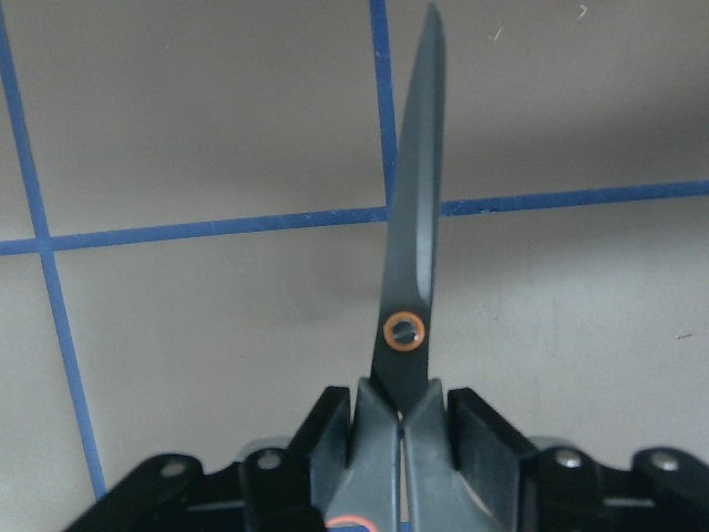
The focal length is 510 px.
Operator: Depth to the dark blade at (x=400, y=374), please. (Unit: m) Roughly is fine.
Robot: 0.14 meters
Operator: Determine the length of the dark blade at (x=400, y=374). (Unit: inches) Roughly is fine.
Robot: 4 inches
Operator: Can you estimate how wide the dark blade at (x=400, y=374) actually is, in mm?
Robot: 13 millimeters
